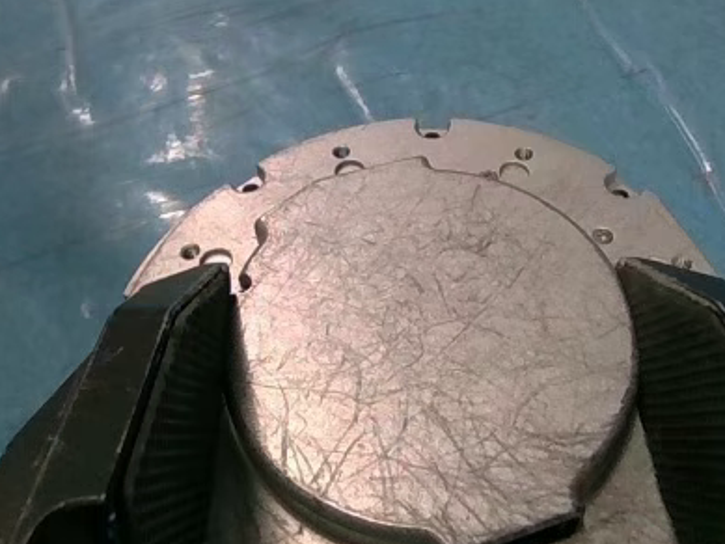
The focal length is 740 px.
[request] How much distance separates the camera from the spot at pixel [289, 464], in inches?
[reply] 3.4 in or so.
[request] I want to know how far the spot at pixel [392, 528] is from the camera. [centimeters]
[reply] About 8.1 cm from the camera.
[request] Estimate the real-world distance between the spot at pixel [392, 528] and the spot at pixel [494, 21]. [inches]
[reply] I get 6.2 in.
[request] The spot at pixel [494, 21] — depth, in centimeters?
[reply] Looks like 20.1 cm.
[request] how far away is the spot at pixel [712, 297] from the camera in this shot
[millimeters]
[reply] Estimated at 83 mm.
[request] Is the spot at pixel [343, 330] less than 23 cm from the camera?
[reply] Yes.
